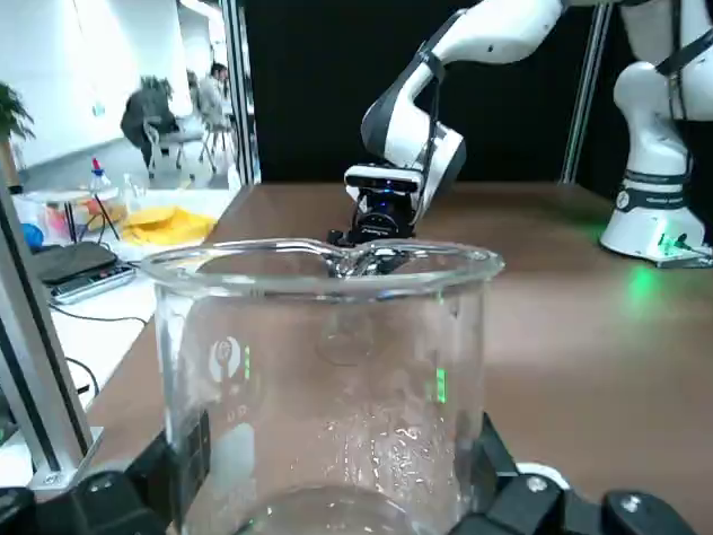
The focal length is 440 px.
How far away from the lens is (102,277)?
0.836 meters

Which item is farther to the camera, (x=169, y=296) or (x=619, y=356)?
(x=619, y=356)

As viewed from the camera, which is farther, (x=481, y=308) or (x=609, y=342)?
(x=609, y=342)

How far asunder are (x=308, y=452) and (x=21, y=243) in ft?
1.174

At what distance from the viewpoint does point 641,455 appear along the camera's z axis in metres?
0.467

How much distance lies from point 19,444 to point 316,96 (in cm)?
125.3

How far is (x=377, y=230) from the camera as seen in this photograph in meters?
0.667

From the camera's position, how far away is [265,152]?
1.524 meters

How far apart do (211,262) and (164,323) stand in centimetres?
5.5

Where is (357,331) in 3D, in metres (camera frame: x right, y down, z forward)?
(0.000, 0.018, 0.121)

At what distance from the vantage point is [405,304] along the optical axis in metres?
0.122

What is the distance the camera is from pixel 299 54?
1393 millimetres

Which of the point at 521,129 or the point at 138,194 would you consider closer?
the point at 138,194

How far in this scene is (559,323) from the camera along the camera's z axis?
71.3cm

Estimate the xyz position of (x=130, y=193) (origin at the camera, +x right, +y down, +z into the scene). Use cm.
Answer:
(-64.6, -21.1, 125.1)

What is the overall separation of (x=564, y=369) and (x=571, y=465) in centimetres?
17.5

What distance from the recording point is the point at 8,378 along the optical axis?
38.7cm
